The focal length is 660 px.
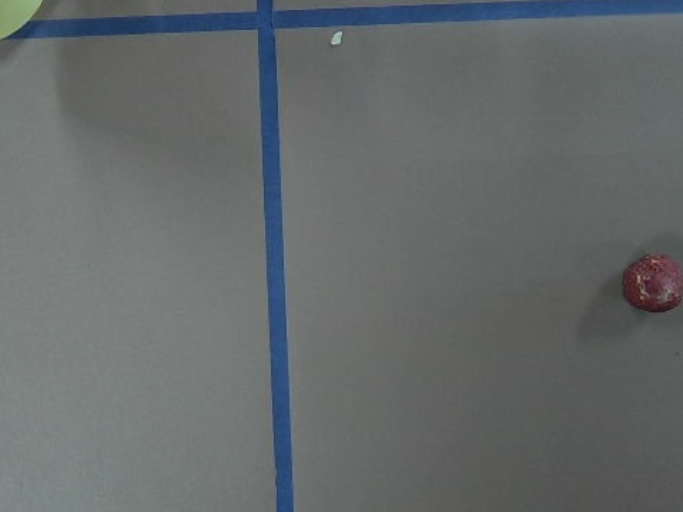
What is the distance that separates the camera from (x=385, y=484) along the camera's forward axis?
38.2cm

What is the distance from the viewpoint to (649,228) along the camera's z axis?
15.00 inches

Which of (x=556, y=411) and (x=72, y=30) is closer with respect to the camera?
(x=72, y=30)

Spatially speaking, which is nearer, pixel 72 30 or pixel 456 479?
pixel 72 30

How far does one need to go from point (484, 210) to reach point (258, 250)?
128 millimetres

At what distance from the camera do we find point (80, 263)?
14.30 inches

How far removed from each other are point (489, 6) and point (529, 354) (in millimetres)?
195

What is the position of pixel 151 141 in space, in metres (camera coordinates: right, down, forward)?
(-0.105, -0.063, 0.361)

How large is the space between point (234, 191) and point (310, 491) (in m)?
0.174

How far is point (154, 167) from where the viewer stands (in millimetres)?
362

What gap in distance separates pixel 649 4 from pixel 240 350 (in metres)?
0.297

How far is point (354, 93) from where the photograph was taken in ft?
1.201

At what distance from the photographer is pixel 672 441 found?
39.0cm

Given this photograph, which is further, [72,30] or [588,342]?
[588,342]

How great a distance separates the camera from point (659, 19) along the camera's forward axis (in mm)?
374

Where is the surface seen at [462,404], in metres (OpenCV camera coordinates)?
(0.068, 0.083, 0.382)

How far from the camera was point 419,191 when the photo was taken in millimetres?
372

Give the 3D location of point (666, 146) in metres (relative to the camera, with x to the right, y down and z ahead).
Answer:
(0.180, -0.061, 0.378)

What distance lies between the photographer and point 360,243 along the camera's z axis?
372 millimetres

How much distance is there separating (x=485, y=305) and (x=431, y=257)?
41 millimetres

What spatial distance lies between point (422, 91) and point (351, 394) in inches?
6.83
